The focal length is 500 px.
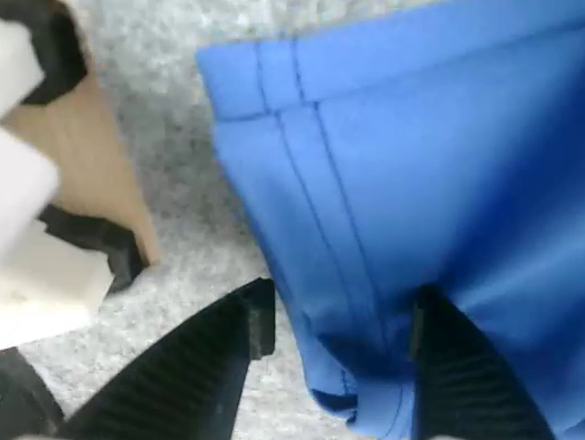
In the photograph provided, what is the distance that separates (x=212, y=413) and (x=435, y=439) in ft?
0.12

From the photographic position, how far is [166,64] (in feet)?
0.27

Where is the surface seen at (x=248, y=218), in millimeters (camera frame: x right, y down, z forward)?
(-9, 0, 105)

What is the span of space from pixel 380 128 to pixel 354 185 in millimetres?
13

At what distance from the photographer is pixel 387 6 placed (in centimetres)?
7.2

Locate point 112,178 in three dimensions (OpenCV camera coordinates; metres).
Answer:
(-0.038, -0.009, 0.107)

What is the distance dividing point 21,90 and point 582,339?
0.411 ft

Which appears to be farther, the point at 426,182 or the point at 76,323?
the point at 76,323

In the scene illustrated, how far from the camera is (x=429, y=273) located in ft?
0.35

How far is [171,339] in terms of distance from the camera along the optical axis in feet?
0.34

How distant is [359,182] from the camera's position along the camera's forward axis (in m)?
0.09

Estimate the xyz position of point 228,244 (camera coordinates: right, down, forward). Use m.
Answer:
(-0.015, 0.006, 0.115)

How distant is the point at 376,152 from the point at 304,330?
0.05m

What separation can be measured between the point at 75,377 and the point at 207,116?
0.411ft

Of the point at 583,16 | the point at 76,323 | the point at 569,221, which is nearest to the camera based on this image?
the point at 583,16

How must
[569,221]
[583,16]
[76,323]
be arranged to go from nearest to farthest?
[583,16]
[569,221]
[76,323]

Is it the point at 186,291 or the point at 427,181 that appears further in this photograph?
the point at 186,291

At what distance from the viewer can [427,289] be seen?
110mm

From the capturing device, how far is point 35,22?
81mm

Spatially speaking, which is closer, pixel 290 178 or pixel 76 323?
pixel 290 178

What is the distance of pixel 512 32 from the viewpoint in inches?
2.90

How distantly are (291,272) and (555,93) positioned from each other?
60 millimetres

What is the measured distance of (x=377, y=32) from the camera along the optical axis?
0.07m
